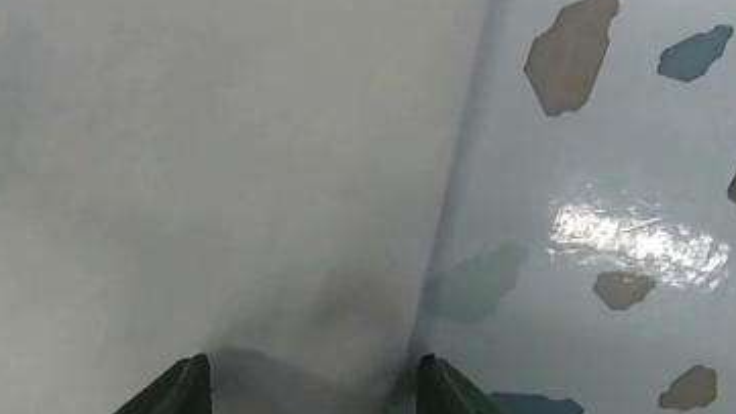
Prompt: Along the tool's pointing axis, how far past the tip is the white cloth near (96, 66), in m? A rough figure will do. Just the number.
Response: 0.03

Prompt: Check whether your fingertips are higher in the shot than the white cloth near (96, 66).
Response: no

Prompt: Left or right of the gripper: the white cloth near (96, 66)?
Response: left

